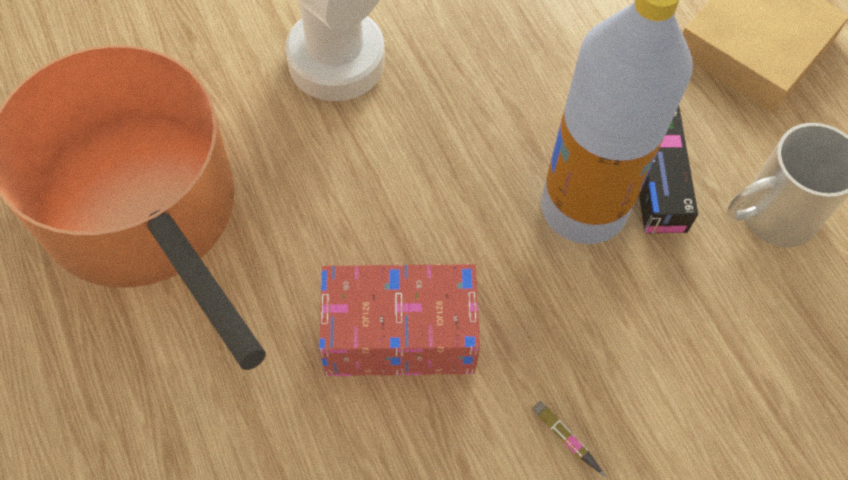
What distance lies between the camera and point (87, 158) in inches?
37.09

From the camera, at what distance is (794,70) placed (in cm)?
96.4

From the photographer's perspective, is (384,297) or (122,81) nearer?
(384,297)

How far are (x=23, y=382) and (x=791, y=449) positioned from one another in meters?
0.688

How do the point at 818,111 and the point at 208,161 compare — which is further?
the point at 818,111

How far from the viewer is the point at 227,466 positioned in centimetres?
80.8

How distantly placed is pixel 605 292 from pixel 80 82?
0.542m

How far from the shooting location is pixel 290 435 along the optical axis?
0.822 m

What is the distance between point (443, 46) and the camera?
1.019 metres

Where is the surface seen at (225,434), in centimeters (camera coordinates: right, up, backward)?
(-17.5, -17.1, -82.1)

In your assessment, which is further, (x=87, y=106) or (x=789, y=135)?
(x=87, y=106)

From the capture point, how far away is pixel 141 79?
2.983 feet

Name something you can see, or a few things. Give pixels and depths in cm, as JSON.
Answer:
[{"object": "bottle", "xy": [615, 119], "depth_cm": 72.6}, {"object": "pot", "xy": [120, 169], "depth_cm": 93.7}]

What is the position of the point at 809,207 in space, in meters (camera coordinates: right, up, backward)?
(0.349, 0.029, -0.844)

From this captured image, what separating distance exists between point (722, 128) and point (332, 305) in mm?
462

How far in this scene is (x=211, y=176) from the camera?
2.729 feet

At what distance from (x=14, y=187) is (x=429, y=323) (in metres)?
0.405

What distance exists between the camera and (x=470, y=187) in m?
0.939
